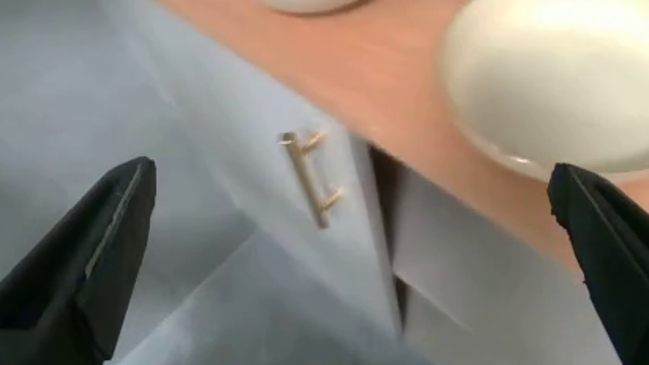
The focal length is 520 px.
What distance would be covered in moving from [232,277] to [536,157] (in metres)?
0.871

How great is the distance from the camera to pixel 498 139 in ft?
0.914

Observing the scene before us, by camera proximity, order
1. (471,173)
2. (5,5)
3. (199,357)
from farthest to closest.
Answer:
(199,357)
(5,5)
(471,173)

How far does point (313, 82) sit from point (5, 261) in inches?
26.33

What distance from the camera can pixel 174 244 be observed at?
100.1 centimetres

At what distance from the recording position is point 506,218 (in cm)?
27.3

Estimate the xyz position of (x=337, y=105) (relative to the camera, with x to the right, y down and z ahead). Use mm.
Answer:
(8, -49, 332)

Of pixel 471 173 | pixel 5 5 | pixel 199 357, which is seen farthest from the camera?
pixel 199 357

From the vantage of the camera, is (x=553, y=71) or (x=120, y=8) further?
(x=120, y=8)

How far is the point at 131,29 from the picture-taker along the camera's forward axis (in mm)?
687

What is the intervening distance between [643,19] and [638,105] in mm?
57

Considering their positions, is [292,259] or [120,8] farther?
[292,259]

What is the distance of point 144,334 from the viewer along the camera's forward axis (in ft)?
3.485

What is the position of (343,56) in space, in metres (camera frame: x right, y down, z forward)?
(0.013, -0.085, 0.352)

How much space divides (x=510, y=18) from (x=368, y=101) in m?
0.101

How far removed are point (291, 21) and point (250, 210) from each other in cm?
69.5

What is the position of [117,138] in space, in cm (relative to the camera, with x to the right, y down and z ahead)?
(-31.7, -6.8, 78.8)

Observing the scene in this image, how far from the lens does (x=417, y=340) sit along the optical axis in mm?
918

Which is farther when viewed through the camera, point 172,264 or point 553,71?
point 172,264

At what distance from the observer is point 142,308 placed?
1.043m

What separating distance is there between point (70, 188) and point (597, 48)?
73.0cm

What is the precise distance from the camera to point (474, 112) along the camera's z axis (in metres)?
0.289

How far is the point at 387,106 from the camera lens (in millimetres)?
322
